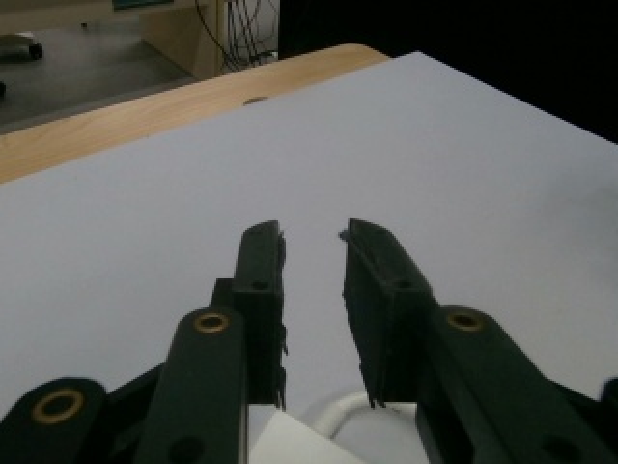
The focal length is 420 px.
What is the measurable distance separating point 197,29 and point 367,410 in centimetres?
160.8

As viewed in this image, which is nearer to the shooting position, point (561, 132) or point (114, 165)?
point (114, 165)

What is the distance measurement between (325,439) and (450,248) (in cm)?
17.7

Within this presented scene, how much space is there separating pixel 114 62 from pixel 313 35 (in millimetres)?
899

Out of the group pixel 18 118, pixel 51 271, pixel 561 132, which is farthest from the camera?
pixel 18 118

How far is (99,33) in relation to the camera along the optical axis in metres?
1.841

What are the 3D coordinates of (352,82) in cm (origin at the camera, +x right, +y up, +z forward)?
(4.7, 16.7, 47.3)

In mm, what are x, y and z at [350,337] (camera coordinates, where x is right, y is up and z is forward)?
(23, -59, 239)

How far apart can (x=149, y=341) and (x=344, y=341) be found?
106 millimetres

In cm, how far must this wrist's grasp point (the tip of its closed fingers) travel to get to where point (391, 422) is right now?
13.4

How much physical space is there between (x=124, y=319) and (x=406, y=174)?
0.818 ft

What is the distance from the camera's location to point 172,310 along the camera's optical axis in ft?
0.759

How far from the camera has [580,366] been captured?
25.3 centimetres

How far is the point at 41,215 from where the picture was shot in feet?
0.863

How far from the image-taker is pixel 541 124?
0.466 metres

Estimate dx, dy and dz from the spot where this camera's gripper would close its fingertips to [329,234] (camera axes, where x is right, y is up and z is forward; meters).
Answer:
(0.014, 0.006, 0.181)

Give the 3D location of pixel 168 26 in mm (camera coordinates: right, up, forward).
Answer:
(-569, 836, 1652)

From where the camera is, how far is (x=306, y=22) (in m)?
1.306

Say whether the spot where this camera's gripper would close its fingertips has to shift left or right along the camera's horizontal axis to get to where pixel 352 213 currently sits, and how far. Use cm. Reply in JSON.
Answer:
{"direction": "right", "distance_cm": 3.2}

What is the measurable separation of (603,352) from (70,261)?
1.059ft

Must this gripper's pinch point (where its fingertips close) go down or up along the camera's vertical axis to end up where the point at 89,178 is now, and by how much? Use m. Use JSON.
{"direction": "up", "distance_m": 0.047}

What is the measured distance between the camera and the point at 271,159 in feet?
1.138

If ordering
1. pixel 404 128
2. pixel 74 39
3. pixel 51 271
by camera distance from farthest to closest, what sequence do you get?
pixel 74 39 > pixel 404 128 > pixel 51 271

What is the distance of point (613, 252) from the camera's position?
1.089 feet

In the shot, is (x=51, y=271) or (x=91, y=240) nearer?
(x=51, y=271)

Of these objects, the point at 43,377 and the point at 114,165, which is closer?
the point at 43,377

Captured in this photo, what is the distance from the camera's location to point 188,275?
250mm
